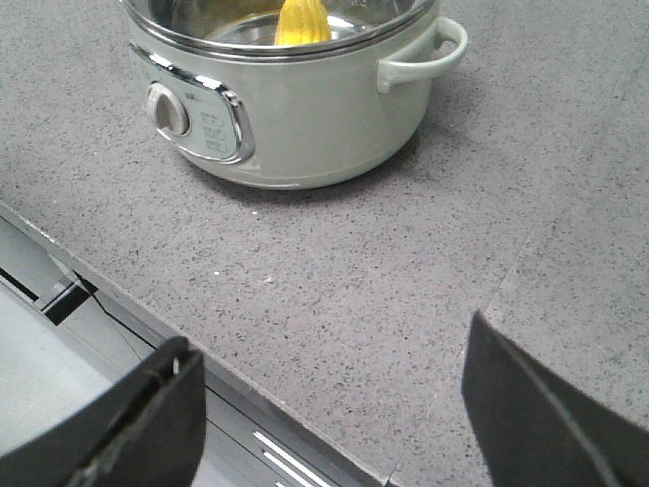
end effector lateral offset to the small bright yellow cob at (302,24) - Left: 0.02 m
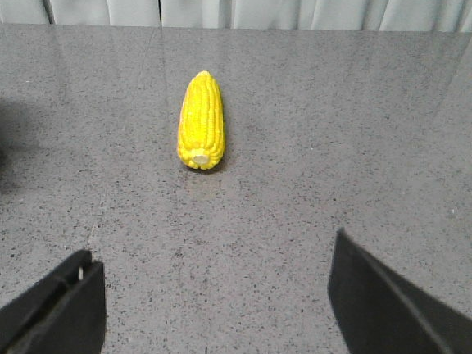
end effector lateral offset to the small bright yellow cob at (201,124) - Left: 0.01 m
